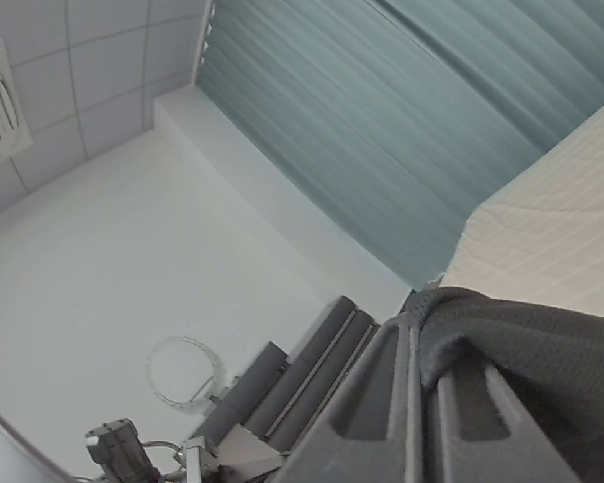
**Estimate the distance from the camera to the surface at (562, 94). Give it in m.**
1.11

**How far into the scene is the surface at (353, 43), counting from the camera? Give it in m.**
1.71

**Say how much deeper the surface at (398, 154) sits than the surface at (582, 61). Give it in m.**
1.09

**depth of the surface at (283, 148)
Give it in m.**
2.72

